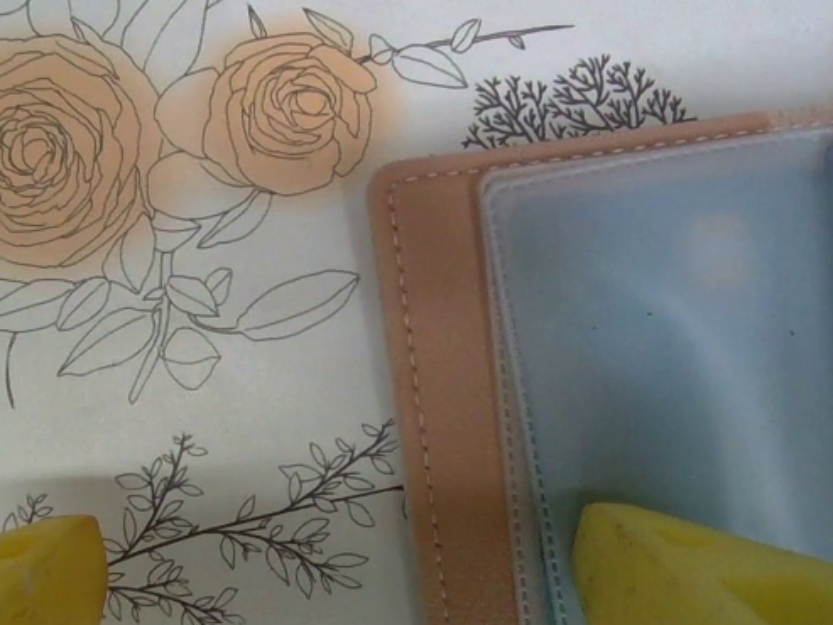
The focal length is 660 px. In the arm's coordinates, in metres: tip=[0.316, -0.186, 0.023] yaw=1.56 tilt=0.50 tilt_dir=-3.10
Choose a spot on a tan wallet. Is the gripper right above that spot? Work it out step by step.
Tan wallet: pixel (451, 387)
Where the gripper would land: (342, 525)
Offset right in the picture ≈ 0.016 m
Offset up in the picture ≈ 0.021 m
Picture right, in the arm's axes = (cos(yaw), sin(yaw)) = (cos(1.56), sin(1.56)) = (0.011, 1.000)
Picture up, in the arm's axes = (-sin(yaw), cos(yaw)) = (-1.000, 0.011)
Move = offset right · picture right + offset up · picture up = 0.016 · (0.011, 1.000) + 0.021 · (-1.000, 0.011) = (-0.021, 0.016) m
Target = tip + move = (0.316, -0.186) + (-0.021, 0.016) = (0.295, -0.170) m
Distance to move = √((-0.021)² + 0.016²) = 0.026 m
Lined up (within 0.02 m)? 0.026 ≥ 0.02, so no
